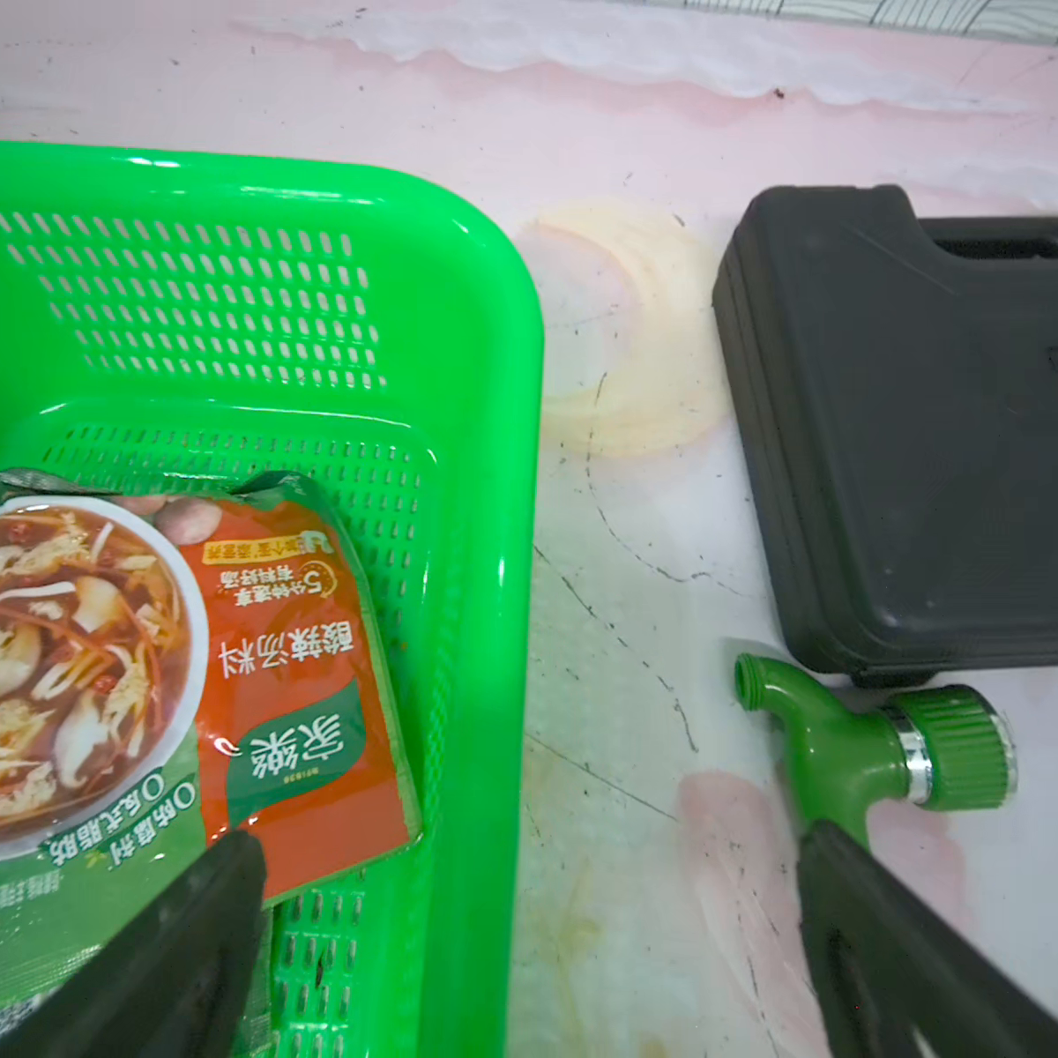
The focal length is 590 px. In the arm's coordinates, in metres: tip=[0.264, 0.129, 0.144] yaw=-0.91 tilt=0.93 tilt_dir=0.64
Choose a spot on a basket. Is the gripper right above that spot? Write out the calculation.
Basket: at (138, 321)
Spot straight below the gripper: (521, 849)
Offset right in the image ~ -0.154 m
Offset up in the image ~ 0.173 m
Image right, in the arm's axes = (cos(yaw), sin(yaw)) = (cos(-0.91), sin(-0.91)) = (0.614, -0.790)
Image up, in the arm's axes = (-sin(yaw), cos(yaw)) = (0.790, 0.614)
Move = offset right * image right + offset up * image up = -0.154 * (0.614, -0.790) + 0.173 * (0.790, 0.614) = (0.042, 0.228) m
Target = tip + move = (0.264, 0.129) + (0.042, 0.228) = (0.306, 0.357) m
Length of the move = sqrt(0.042**2 + 0.228**2) = 0.232 m
Lined up (within 0.02 m)? 0.232 >= 0.02, so no
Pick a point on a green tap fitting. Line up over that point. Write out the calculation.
Green tap fitting: at (927, 751)
Spot straight below the gripper: (521, 849)
Offset right in the image ~ 0.136 m
Offset up in the image ~ 0.027 m
Image right, in the arm's axes = (cos(yaw), sin(yaw)) = (cos(-0.91), sin(-0.91)) = (0.614, -0.790)
Image up, in the arm's axes = (-sin(yaw), cos(yaw)) = (0.790, 0.614)
Move = offset right * image right + offset up * image up = 0.136 * (0.614, -0.790) + 0.027 * (0.790, 0.614) = (0.105, -0.091) m
Target = tip + move = (0.264, 0.129) + (0.105, -0.091) = (0.369, 0.038) m
Length of the move = sqrt(0.105**2 + (-0.091)**2) = 0.139 m
Lined up before moving (within 0.02 m)? 0.139 >= 0.02, so no
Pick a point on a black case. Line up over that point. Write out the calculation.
Black case: at (1055, 416)
Spot straight below the gripper: (521, 849)
Offset right in the image ~ 0.189 m
Offset up in the image ~ 0.128 m
Image right, in the arm's axes = (cos(yaw), sin(yaw)) = (cos(-0.91), sin(-0.91)) = (0.614, -0.790)
Image up, in the arm's axes = (-sin(yaw), cos(yaw)) = (0.790, 0.614)
Move = offset right * image right + offset up * image up = 0.189 * (0.614, -0.790) + 0.128 * (0.790, 0.614) = (0.217, -0.071) m
Target = tip + move = (0.264, 0.129) + (0.217, -0.071) = (0.481, 0.058) m
Length of the move = sqrt(0.217**2 + (-0.071)**2) = 0.228 m
Lined up before moving (within 0.02 m)? 0.228 >= 0.02, so no
